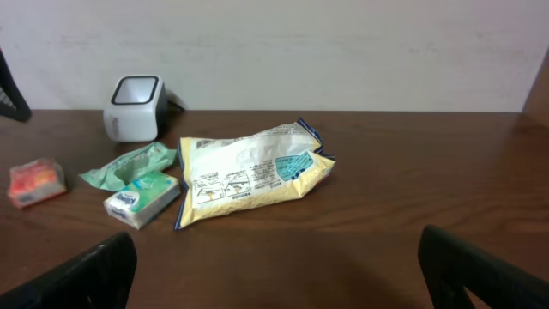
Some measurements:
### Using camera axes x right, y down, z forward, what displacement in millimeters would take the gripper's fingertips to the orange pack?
(-296, 1, 251)

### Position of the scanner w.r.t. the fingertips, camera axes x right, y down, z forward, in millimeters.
(-228, -113, 370)

